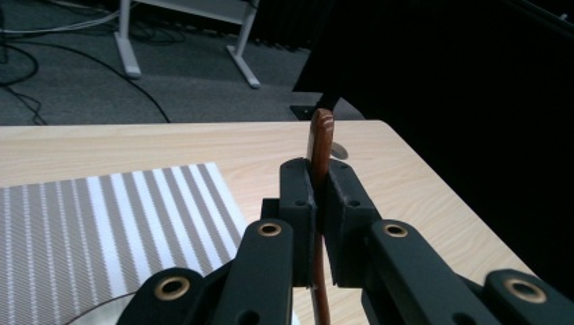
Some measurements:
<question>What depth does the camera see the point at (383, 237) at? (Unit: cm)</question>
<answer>It's roughly 6.8 centimeters from the lens.</answer>
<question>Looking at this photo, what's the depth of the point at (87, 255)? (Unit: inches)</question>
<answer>Somewhere near 10.5 inches.</answer>
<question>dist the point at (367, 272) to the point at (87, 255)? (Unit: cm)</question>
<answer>approx 28.4 centimeters</answer>
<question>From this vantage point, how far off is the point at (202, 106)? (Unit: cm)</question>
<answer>Close to 162.5 centimeters.</answer>
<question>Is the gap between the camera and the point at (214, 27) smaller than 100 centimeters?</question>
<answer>No.</answer>
